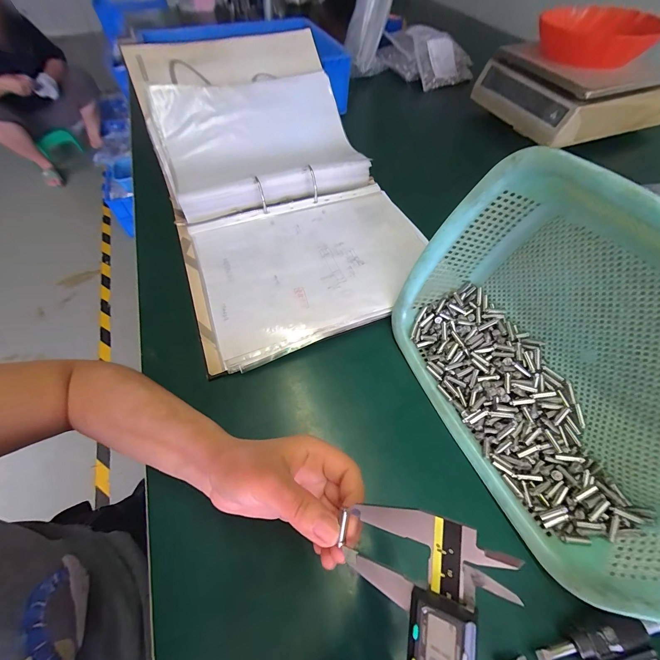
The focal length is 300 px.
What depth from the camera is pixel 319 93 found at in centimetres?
50.6

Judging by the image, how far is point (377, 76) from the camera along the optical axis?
78.0 cm

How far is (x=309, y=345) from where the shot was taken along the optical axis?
0.336 m

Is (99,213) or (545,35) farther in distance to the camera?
(99,213)

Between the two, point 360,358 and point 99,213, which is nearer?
point 360,358

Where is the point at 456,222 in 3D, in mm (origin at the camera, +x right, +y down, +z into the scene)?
(118, -101, 277)

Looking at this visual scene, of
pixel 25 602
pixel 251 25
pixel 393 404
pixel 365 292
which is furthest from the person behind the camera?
pixel 251 25

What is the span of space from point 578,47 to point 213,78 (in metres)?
0.644

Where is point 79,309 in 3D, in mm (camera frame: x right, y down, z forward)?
(-937, -75, 1110)

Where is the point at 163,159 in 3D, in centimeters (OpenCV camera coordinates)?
(-24.8, -25.3, 44.2)

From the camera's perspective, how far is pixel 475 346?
0.321 metres

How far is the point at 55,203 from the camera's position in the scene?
4.238 feet

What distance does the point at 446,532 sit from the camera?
147mm

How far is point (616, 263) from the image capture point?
238 millimetres

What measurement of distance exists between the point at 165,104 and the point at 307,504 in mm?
541

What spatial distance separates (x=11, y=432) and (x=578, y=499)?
445 millimetres

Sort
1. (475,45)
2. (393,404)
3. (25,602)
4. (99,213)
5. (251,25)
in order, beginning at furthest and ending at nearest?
(99,213) → (475,45) → (251,25) → (393,404) → (25,602)

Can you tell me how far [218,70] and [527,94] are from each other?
565 millimetres

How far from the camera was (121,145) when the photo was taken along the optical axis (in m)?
1.214

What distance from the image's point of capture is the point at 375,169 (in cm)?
96.9

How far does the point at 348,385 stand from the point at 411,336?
0.302 feet

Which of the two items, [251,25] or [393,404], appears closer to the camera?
[393,404]

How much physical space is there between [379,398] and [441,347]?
0.293 feet
